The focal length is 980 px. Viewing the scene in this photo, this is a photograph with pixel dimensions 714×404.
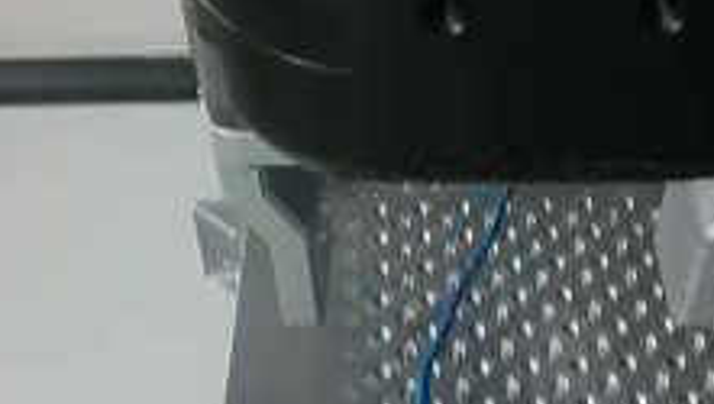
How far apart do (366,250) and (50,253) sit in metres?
0.156

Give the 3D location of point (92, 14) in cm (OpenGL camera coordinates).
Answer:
(-47.1, 33.3, -181.9)

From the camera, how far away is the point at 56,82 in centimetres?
63.0

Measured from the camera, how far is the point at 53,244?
492mm

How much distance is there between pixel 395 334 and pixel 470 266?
0.051m

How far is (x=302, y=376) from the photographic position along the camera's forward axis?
395 mm

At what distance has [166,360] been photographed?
0.427m

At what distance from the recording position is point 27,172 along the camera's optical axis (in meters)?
0.543

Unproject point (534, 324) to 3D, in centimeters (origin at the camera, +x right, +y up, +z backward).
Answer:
(7.5, -5.2, -40.9)

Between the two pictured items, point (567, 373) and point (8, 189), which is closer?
point (567, 373)

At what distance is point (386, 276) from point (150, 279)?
0.379 ft

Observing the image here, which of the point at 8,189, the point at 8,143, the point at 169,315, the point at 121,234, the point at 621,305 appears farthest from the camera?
the point at 8,143

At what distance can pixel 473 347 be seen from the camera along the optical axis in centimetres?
40.1

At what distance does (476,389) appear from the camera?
1.261 ft

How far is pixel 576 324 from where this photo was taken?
0.409m

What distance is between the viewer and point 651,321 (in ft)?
1.336

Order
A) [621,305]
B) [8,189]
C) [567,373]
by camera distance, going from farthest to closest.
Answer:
[8,189], [621,305], [567,373]

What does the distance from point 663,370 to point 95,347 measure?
0.243m

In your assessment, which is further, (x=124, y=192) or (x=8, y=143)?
(x=8, y=143)

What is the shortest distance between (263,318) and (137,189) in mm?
141

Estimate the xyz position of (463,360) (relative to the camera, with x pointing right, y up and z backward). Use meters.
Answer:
(0.043, -0.065, -0.396)

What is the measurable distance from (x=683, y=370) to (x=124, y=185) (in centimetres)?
30.0

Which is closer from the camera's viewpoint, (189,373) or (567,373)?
(567,373)
